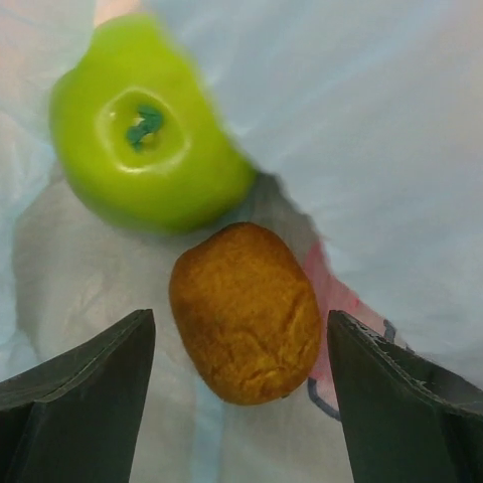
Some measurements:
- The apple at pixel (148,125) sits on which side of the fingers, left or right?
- left
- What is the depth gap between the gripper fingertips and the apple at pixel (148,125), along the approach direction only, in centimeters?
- about 4.7cm
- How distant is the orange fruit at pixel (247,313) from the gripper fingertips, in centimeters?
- about 0.5cm
